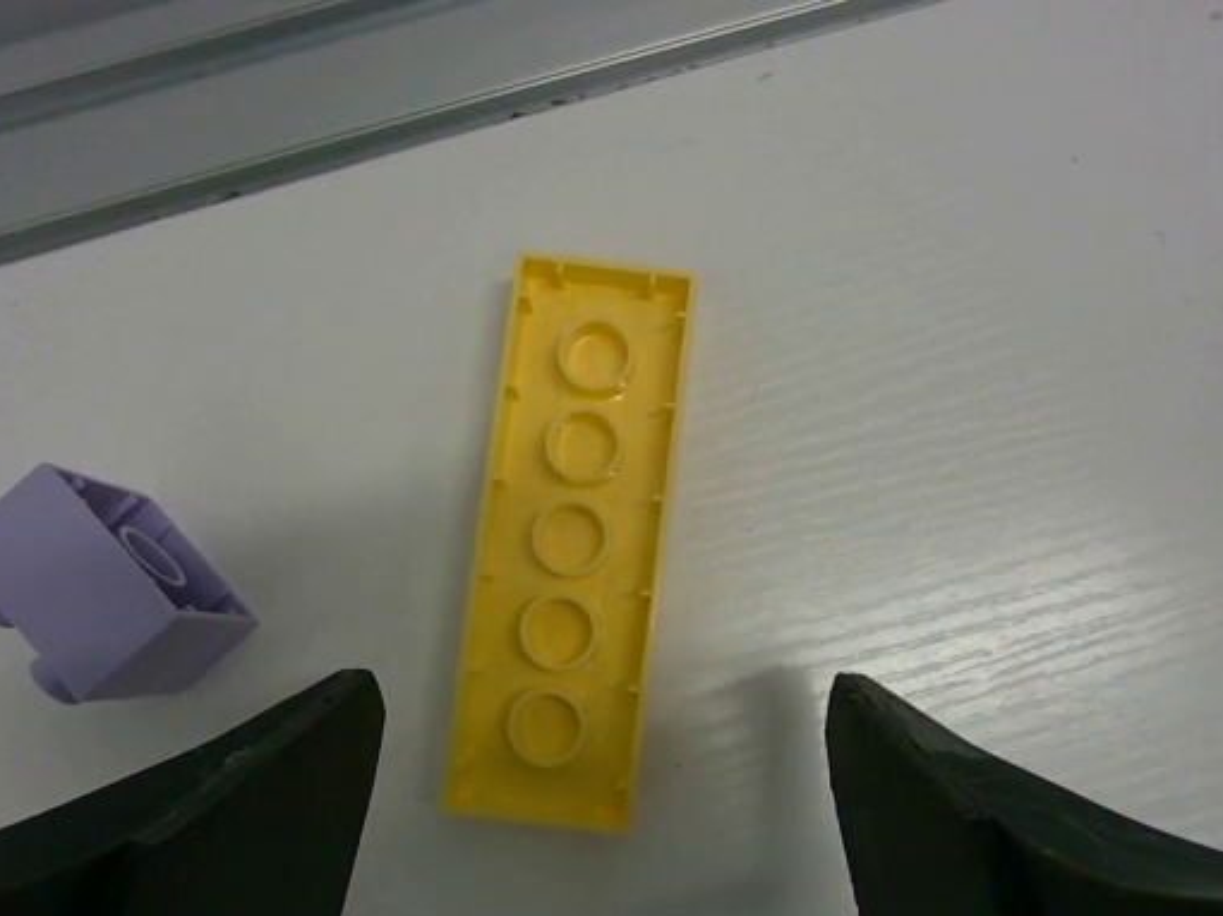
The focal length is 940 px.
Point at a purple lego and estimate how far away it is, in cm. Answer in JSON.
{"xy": [104, 583], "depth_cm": 13.5}
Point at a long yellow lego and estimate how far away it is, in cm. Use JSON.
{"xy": [574, 571], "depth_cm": 15.6}
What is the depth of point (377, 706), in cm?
15.2
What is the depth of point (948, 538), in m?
0.167
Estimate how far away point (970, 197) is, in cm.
17.3
